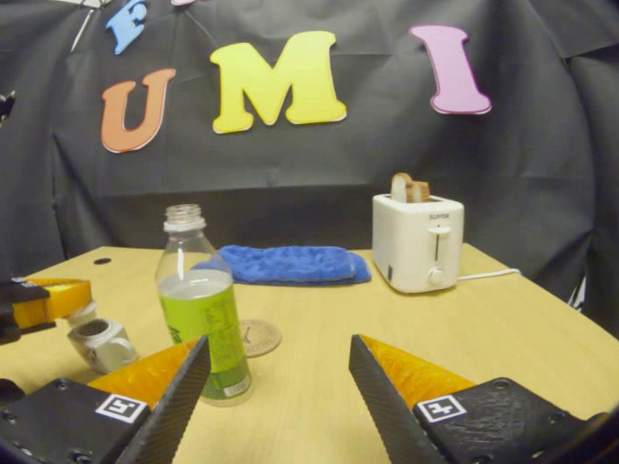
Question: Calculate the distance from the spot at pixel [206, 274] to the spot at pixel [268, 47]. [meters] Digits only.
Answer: 0.761

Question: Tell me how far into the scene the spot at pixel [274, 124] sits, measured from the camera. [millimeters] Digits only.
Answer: 667

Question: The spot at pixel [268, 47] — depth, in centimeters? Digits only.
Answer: 62.6

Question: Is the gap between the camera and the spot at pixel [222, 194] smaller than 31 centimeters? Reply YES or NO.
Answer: NO

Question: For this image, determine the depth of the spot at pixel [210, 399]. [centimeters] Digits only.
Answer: 21.1

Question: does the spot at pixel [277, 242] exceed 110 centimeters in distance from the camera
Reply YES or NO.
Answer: NO

